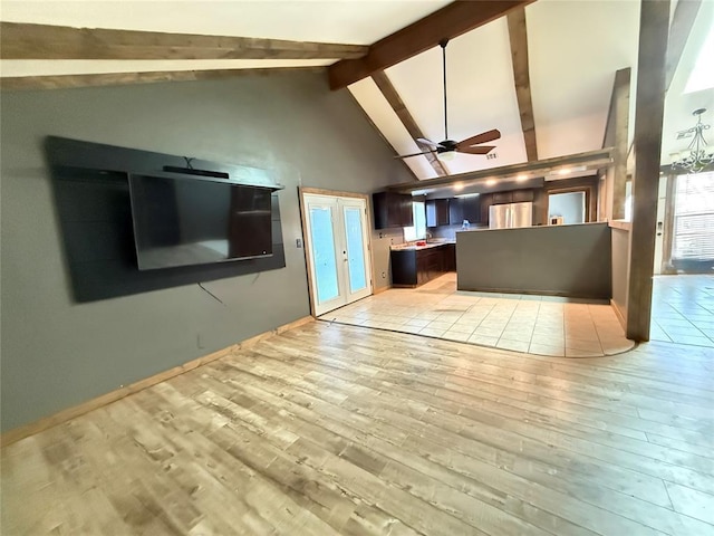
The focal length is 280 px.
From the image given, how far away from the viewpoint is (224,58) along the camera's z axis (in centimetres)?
295

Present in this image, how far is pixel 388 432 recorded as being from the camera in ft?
6.38

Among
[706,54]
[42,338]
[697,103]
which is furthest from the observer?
[697,103]

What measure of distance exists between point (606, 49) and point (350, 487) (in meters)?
6.08

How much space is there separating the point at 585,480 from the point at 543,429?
0.39 meters

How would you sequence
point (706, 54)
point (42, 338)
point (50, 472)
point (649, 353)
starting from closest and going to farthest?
point (50, 472)
point (42, 338)
point (649, 353)
point (706, 54)

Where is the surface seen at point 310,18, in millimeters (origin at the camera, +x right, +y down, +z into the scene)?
(-474, -2551, 2912)

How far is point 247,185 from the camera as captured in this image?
11.3ft

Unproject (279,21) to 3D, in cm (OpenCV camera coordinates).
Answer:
(-76, -242, 280)

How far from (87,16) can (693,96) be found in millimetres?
7320

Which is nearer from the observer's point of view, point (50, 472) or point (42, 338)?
point (50, 472)

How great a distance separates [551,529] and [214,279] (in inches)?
137

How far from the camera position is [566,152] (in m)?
6.60

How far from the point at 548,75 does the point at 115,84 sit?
5785 millimetres

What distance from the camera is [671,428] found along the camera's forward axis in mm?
1801

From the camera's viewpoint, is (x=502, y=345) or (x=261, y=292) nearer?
(x=502, y=345)

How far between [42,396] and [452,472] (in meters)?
3.16

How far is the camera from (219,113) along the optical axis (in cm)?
346

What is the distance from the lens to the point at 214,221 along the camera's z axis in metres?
3.16

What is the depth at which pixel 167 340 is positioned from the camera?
2.99 metres

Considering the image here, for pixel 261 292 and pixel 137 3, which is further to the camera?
pixel 261 292

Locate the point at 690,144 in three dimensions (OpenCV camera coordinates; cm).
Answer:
(627, -232, 536)

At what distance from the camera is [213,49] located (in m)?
2.69
